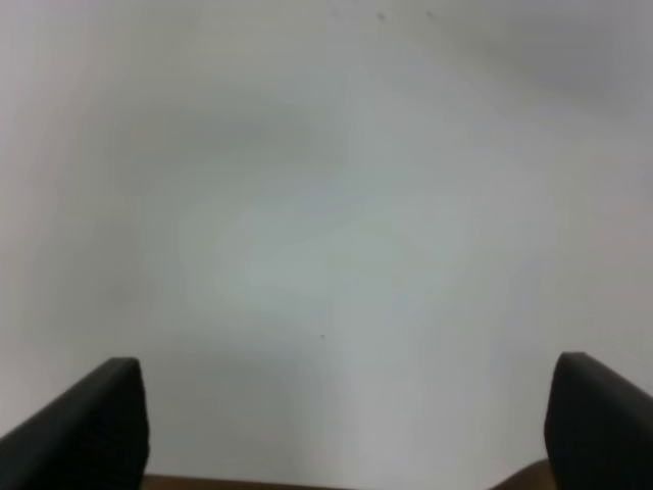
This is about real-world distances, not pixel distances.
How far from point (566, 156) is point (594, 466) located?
1.004 feet

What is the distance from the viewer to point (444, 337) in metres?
0.362

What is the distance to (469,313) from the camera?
36.5 centimetres

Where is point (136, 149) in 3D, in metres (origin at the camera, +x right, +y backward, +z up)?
(-0.118, -0.374, 0.060)

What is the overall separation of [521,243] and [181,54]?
23.7cm

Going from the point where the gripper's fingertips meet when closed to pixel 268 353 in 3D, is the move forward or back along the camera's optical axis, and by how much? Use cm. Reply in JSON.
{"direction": "forward", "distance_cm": 23.5}

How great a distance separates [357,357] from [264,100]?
0.541 feet

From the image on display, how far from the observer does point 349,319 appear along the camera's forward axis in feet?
1.191

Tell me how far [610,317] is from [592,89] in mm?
140

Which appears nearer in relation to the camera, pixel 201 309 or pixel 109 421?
pixel 109 421

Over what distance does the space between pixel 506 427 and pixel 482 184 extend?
142 mm

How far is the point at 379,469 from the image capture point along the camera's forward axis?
347 millimetres

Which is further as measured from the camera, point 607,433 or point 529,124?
point 529,124

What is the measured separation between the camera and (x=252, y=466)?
0.347 m

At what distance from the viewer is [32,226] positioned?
1.206ft

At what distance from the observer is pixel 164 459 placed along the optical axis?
0.348m

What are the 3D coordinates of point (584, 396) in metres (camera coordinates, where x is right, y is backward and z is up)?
(0.043, -0.107, -0.025)

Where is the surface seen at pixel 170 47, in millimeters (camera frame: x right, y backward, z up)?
(-99, -382, 123)

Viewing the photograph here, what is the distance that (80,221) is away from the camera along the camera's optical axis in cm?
36.8

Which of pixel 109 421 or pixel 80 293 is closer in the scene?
pixel 109 421

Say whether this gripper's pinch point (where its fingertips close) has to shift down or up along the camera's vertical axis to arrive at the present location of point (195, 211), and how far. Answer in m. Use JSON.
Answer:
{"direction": "up", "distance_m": 0.052}

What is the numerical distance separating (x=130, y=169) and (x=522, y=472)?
284 mm

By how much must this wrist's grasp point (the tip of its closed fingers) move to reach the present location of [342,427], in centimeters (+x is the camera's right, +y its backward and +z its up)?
(0.2, -22.9, -7.1)

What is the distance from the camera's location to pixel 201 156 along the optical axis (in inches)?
14.72

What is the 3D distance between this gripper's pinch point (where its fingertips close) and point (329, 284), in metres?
0.242
